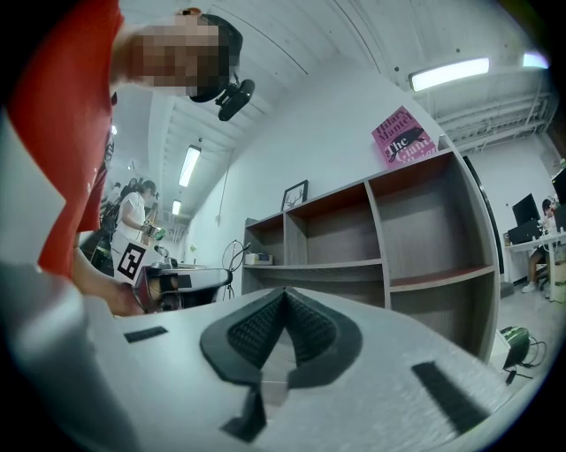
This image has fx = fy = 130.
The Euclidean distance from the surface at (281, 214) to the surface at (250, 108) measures 71 inches.
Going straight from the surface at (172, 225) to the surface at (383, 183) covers 205 inches.
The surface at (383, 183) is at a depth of 13 inches.
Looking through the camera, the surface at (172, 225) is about 144 inches away.
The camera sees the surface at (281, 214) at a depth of 21 inches.
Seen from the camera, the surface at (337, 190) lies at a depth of 15 inches.
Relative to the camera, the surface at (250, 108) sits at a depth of 56 inches.
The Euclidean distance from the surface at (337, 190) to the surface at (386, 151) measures 9 inches.
